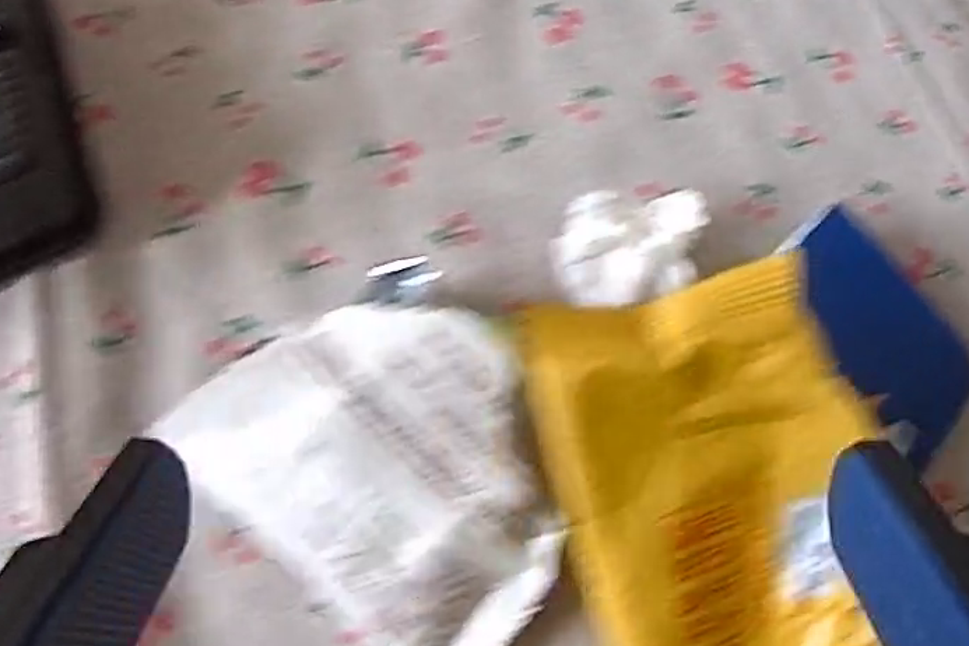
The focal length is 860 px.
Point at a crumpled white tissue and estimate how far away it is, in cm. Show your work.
Position in the image: (624, 242)
Opposite edges: (551, 249), (697, 247)
Apparent size = sqrt((697 - 551)^2 + (249 - 247)^2) = 146 px
Physical size ≈ 3.9 cm
Depth = focal length * physical size / apparent size = 860 * 3.9 / 146 = 23.0 cm
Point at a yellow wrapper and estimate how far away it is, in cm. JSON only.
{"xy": [722, 530], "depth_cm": 16.0}
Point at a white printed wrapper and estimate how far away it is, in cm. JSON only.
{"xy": [389, 459], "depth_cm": 18.1}
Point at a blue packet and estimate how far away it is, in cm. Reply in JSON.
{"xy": [892, 319], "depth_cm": 21.7}
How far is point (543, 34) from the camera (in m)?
0.28
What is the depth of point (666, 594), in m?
0.15
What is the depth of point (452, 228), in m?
0.24
